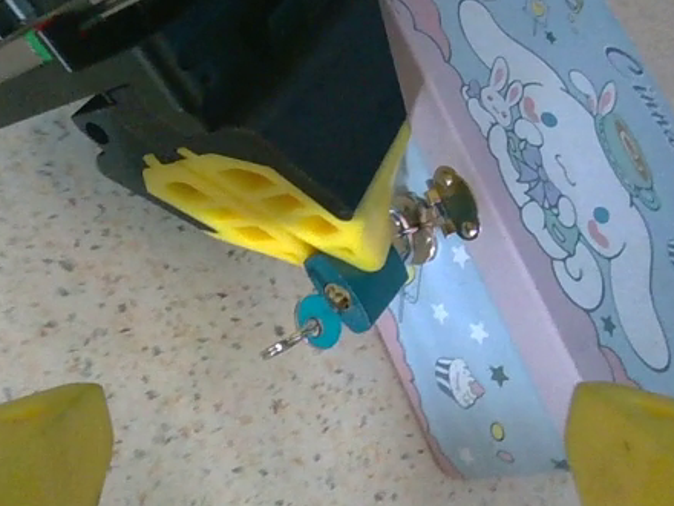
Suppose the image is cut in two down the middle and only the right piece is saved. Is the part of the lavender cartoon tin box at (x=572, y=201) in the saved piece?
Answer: yes
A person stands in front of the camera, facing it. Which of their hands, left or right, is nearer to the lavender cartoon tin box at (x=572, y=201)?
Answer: left
